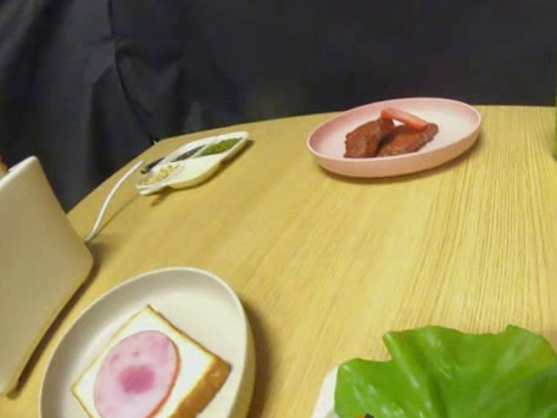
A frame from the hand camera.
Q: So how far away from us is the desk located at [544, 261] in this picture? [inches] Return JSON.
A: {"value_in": 8.9}
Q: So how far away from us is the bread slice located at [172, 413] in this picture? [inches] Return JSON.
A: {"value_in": 7.9}
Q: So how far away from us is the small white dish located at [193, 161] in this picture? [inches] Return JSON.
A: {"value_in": 23.8}
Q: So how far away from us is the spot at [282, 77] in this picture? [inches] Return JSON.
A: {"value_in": 31.6}
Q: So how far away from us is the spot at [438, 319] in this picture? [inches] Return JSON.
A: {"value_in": 8.6}
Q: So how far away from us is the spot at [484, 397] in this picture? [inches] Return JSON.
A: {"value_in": 5.2}
